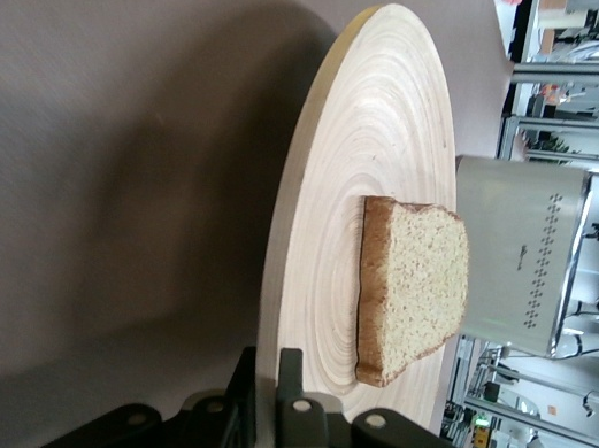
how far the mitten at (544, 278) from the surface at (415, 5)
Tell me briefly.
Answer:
I can't find the mitten in this picture.
Next: depth of the plate at (374, 149) minus depth of the surface at (6, 400). Tell me briefly.
Answer:
The gap is 12.1cm.
